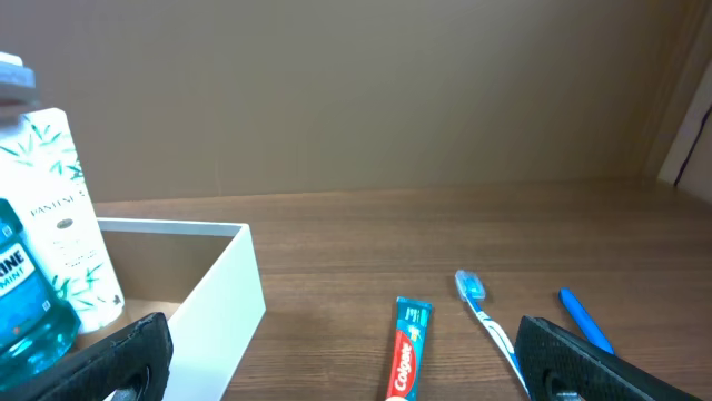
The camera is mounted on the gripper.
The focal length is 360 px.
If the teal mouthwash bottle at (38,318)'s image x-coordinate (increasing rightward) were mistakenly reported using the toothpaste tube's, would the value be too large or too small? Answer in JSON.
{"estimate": "too large"}

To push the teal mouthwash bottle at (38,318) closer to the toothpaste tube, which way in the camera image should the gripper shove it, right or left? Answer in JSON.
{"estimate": "right"}

